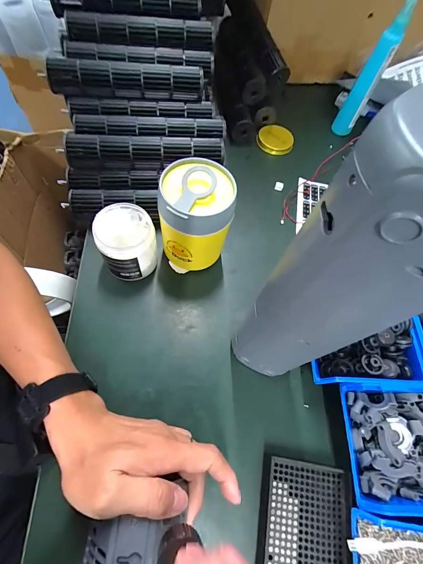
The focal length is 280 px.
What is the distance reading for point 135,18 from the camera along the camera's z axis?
1.401ft

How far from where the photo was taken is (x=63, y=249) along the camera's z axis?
1100 mm

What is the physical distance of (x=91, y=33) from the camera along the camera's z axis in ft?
1.397

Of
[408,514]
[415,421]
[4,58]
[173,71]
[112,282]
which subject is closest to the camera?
[408,514]

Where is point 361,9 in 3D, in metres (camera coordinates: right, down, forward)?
(0.314, -0.570, 0.588)

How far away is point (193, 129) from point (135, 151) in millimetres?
102

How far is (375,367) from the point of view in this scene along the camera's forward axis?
0.315m

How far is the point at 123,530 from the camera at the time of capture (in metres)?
0.222

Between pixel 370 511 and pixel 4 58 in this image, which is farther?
pixel 4 58

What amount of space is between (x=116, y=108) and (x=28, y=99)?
0.879m

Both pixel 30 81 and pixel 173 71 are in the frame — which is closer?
pixel 173 71

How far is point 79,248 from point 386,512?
3.644 feet

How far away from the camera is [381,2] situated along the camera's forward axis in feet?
1.911

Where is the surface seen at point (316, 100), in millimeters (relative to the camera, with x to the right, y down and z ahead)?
(266, -458, 713)

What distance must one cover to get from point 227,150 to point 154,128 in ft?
0.542

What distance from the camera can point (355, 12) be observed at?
0.593m

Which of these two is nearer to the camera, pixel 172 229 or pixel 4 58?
pixel 172 229

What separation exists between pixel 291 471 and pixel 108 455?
7.87 inches

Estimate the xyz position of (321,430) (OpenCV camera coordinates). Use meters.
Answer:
(0.133, 0.179, 0.340)

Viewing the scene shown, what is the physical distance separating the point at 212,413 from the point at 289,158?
19.03 inches

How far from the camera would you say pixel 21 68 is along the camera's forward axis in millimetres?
930

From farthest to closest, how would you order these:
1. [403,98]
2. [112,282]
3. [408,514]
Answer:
[112,282], [408,514], [403,98]

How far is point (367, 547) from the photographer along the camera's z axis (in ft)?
0.832
